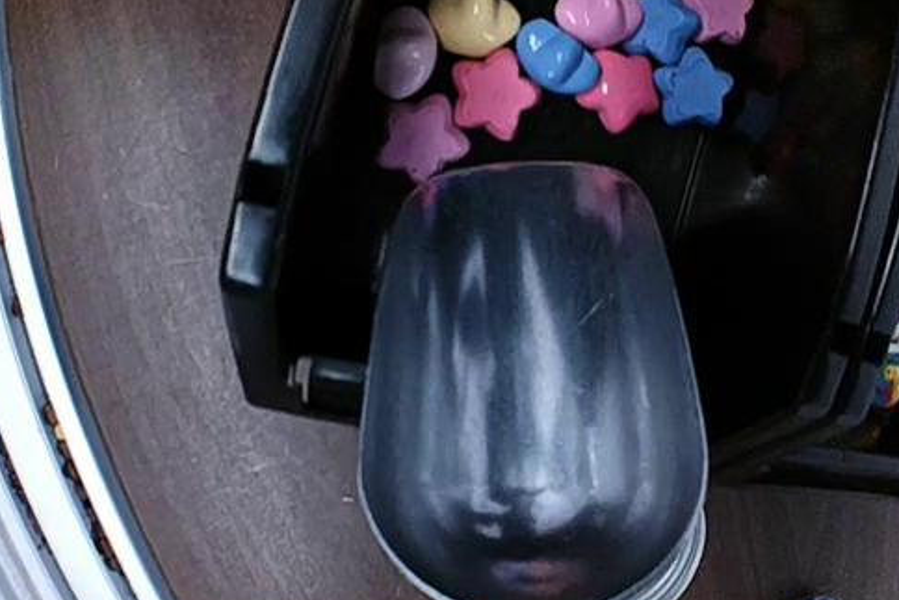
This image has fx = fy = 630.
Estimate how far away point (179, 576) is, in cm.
20.4
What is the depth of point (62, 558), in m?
0.191
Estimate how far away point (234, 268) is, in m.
0.091
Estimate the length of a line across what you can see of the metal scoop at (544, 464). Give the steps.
Real span ≈ 5.7 cm
Endpoints: (361, 464), (704, 464)
Span in pixels = 704 - 361 = 343 px
